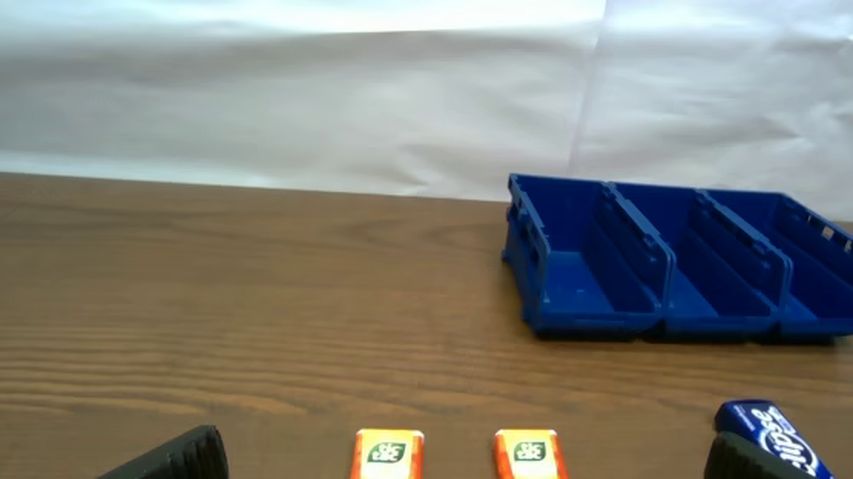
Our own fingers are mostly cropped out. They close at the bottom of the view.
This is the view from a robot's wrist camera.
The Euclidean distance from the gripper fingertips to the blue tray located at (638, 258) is 0.350 m.
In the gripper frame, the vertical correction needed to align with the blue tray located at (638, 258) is 0.095 m down.
